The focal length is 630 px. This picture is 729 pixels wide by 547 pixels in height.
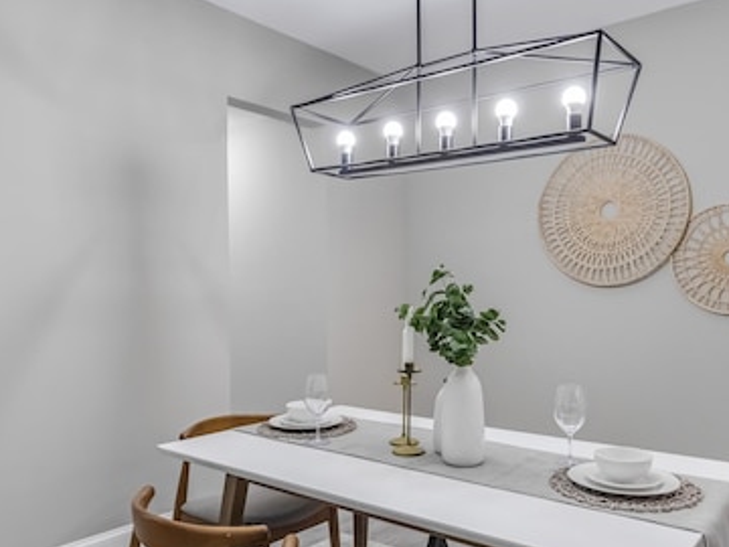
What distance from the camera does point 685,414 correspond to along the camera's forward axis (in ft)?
10.5

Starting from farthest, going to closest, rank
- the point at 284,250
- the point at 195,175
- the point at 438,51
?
the point at 284,250
the point at 438,51
the point at 195,175

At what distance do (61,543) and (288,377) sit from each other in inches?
80.2

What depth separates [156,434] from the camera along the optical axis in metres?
2.95

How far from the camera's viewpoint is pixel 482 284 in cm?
400

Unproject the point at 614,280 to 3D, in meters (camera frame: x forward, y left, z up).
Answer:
(3.41, -1.39, -0.04)

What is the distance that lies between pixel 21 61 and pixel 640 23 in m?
2.99

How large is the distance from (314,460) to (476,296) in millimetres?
2354

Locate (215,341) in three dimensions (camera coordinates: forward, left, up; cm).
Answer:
(323, 75, -35)

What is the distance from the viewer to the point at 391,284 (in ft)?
14.2

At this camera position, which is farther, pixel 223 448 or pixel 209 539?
pixel 223 448

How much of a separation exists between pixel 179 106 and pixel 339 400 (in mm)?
1965

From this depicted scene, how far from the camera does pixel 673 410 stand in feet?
10.6

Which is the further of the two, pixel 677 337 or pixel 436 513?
pixel 677 337

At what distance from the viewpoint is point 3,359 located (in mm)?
2462

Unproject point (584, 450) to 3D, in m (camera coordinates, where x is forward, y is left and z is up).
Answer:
(1.95, -0.71, -0.57)

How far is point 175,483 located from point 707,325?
9.14ft

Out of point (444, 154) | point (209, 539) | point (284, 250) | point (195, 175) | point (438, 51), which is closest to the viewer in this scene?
point (209, 539)

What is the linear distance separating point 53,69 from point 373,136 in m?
2.08

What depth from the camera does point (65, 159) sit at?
2.69 m

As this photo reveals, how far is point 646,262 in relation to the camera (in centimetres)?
329

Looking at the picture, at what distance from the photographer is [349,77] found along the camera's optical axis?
4060 millimetres
